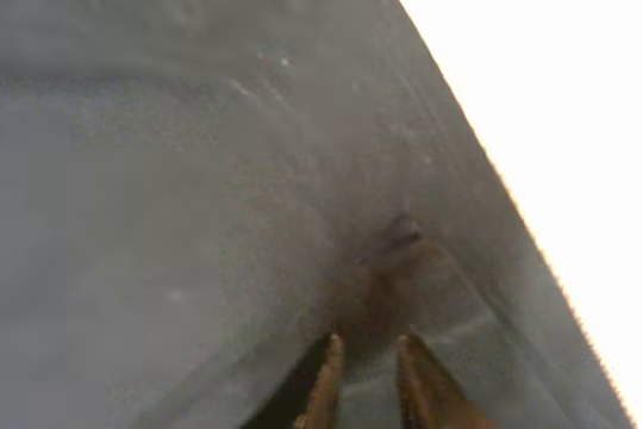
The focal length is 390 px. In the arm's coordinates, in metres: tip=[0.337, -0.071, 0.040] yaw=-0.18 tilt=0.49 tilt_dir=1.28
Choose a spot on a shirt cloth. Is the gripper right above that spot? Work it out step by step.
Shirt cloth: at (205, 179)
Spot straight below the gripper: (361, 315)
Offset right in the image ≈ -0.058 m
Offset up in the image ≈ 0.049 m
Image right, in the arm's axes = (cos(yaw), sin(yaw)) = (cos(-0.18), sin(-0.18)) = (0.984, -0.179)
Image up, in the arm's axes = (-sin(yaw), cos(yaw)) = (0.179, 0.984)
Move = offset right × image right + offset up × image up = -0.058 × (0.984, -0.179) + 0.049 × (0.179, 0.984) = (-0.048, 0.059) m
Goal = tip + move = (0.337, -0.071) + (-0.048, 0.059) = (0.289, -0.012) m
Distance to move = √((-0.048)² + 0.059²) = 0.076 m
Lined up (within 0.02 m)? 0.076 ≥ 0.02, so no
